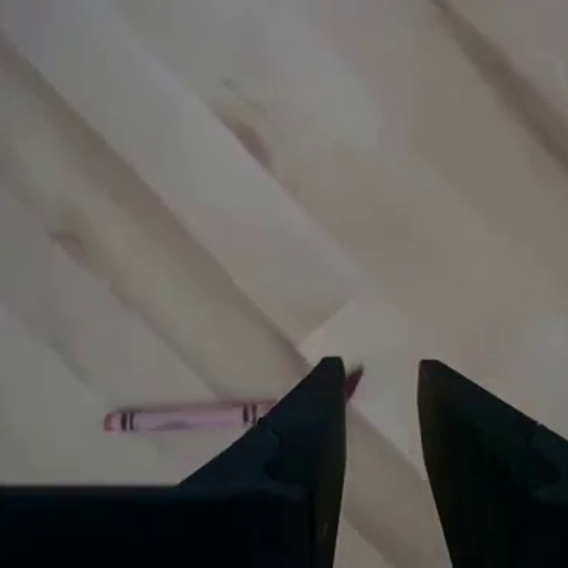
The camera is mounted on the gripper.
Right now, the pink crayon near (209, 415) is 154mm from the gripper tips.
